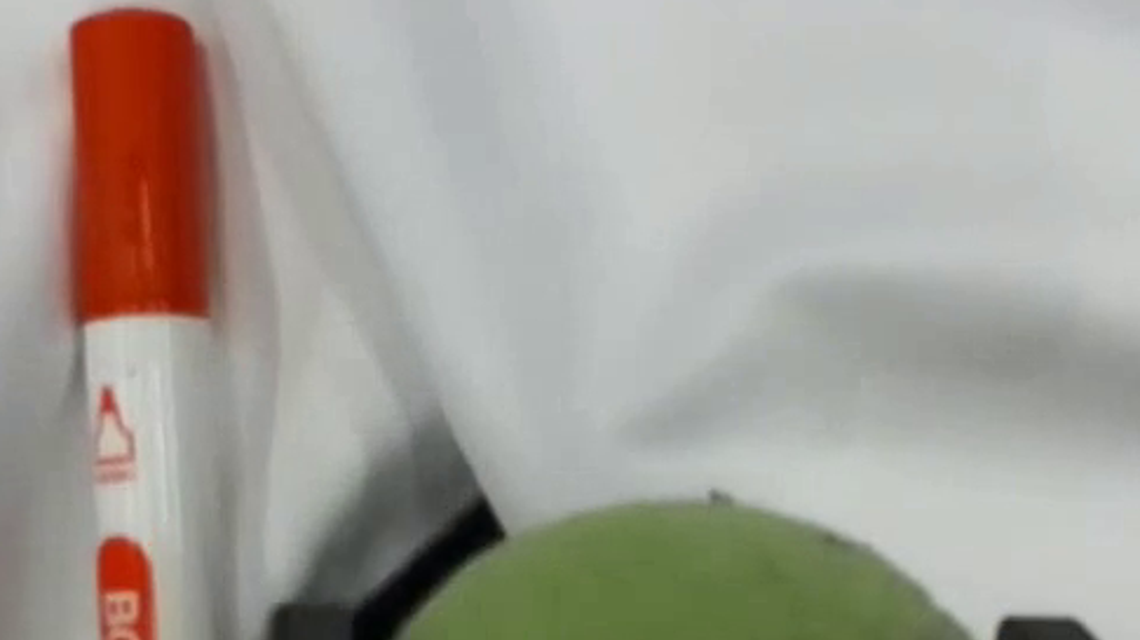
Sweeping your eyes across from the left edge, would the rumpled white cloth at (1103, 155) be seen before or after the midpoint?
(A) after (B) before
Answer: A
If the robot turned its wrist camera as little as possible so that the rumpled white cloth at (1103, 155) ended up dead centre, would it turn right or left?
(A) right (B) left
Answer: A
